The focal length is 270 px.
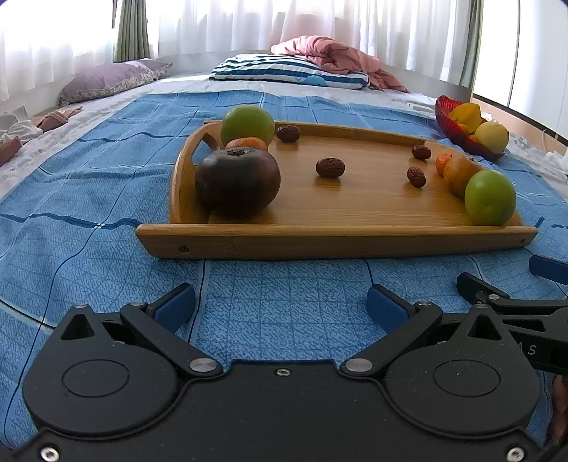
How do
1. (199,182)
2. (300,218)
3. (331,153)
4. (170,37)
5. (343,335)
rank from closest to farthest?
(343,335)
(199,182)
(300,218)
(331,153)
(170,37)

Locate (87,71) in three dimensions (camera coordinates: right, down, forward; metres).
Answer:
(-0.969, -0.756, 0.876)

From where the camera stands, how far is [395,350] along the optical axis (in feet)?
0.208

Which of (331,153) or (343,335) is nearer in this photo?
(343,335)

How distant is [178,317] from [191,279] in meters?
0.044

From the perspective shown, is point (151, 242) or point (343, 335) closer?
point (343, 335)

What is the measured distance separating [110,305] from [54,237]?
0.102 meters

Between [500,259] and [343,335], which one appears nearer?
[343,335]

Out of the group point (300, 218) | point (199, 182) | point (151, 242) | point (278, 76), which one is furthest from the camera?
point (278, 76)

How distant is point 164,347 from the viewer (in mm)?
65

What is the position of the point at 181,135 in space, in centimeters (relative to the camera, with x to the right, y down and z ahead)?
(-15.1, -13.2, 36.1)

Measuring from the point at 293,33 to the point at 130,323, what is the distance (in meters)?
1.755

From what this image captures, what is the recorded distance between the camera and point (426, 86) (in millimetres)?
1492

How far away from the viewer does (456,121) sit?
0.500m

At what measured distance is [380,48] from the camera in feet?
4.485

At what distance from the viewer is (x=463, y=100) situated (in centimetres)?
147.8

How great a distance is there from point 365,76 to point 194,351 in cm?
126.3

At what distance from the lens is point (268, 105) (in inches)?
20.62

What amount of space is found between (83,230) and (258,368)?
20.9 cm

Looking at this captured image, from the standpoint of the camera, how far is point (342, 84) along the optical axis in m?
1.011

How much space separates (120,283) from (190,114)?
0.375 meters

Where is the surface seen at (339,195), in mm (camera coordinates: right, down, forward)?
(53, -26, 243)

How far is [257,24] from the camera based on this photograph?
4.269 feet
